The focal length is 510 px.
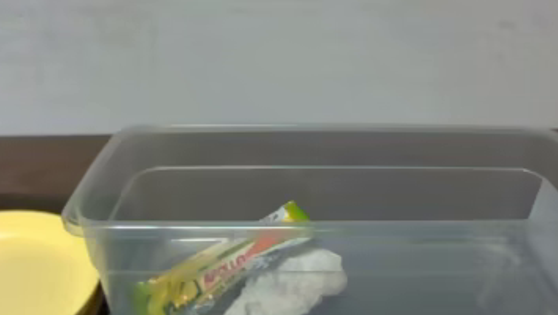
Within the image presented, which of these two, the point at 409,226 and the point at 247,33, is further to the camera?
the point at 247,33

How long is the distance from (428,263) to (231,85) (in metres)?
0.38

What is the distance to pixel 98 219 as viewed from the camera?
0.29 m

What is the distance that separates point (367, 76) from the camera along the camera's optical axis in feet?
1.96

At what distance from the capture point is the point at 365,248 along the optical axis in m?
0.27

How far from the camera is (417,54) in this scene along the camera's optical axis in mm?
586

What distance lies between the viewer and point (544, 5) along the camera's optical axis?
0.56 meters

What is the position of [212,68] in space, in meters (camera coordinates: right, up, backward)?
(-0.073, 0.099, -0.592)

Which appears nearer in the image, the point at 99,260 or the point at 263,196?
the point at 99,260

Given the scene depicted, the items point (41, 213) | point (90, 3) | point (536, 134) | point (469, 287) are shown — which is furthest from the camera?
point (90, 3)

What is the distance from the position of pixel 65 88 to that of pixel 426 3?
1.358ft

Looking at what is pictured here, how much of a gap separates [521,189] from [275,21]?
31.8 centimetres

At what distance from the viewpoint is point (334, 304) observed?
0.964 ft

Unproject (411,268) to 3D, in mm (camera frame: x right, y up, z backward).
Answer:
(74, -62, -278)

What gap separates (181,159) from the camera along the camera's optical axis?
0.37 meters

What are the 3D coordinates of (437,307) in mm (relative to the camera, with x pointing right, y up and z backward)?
(96, -90, -294)

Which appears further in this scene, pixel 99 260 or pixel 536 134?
pixel 536 134

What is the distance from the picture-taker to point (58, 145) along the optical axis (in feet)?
1.96

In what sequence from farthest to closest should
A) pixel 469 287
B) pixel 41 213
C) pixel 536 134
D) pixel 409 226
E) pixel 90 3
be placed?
1. pixel 90 3
2. pixel 41 213
3. pixel 536 134
4. pixel 469 287
5. pixel 409 226

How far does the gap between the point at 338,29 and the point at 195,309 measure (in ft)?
1.24

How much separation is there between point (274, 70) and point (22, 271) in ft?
1.09

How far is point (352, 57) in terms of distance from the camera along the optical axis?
0.59 meters

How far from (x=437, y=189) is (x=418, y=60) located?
9.78 inches
